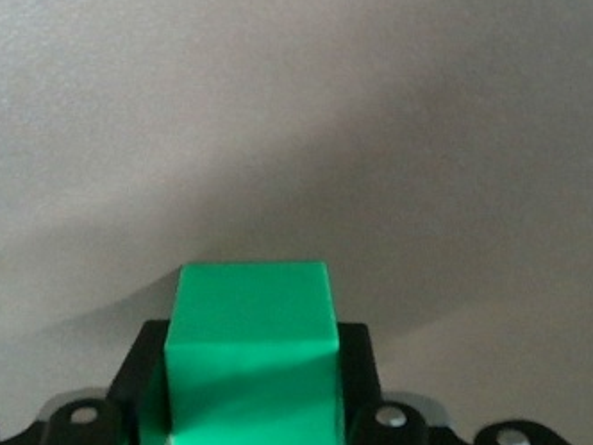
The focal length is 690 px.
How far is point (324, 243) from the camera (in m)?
0.170
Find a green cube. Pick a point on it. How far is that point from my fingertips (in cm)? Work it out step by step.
Where the fingertips would meet: pixel (254, 390), depth: about 16.4 cm
Green cube: pixel (252, 372), depth: about 13.9 cm
Forward = object depth - fingertip depth = 13.9 - 16.4 = -2.5 cm
Right of the fingertips: about 0.1 cm
Down from the fingertips: about -1.3 cm
Distance = sqrt(forward^2 + right^2 + down^2) = sqrt((-2.5)^2 + 0.1^2 + (-1.3)^2) = 2.8 cm
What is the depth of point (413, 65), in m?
0.158
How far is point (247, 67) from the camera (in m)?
0.156
